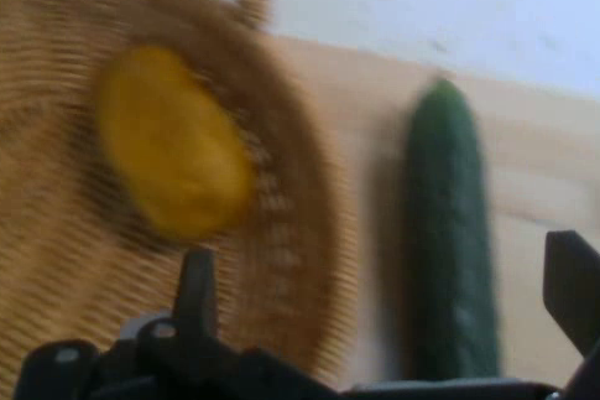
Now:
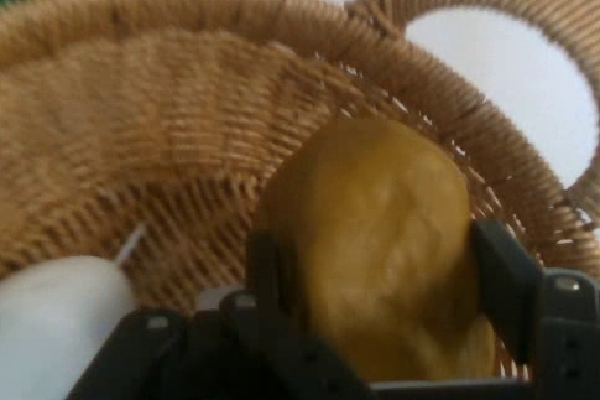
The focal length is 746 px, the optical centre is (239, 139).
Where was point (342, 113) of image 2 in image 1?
[89, 18]
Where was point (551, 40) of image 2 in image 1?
out of view
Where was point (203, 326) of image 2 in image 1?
on the gripper
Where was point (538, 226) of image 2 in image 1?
[234, 45]
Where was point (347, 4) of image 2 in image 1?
out of view
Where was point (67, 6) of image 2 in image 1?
out of view
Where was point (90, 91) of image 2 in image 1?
out of view
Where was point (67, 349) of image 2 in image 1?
out of view
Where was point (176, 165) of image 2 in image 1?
out of view
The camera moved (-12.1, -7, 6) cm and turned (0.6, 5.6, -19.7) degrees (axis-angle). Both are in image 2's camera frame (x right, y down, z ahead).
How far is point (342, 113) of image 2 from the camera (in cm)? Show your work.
Same point in image 1: (89, 18)
Lens distortion: small
Corrected for the turn = (89, 18) rotated by (-0.6, -5.6, 19.7) degrees = (63, -34)
Disparity in x = 63 − 342 = -279 px
Pixels from centre = 63 − 239 = -176 px
Depth = (focal length × move right − pixels from centre × move ahead) ÷ disparity = (746 × (-12.1) − (-176) × 6) ÷ (-279) = (-9026.6 − (-1056)) ÷ (-279) = -7970.6 ÷ (-279) = 28.6 cm
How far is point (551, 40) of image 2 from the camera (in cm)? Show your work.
Same point in image 1: out of view, so can't triangulate
Depth by eye ≈ 22.2 cm
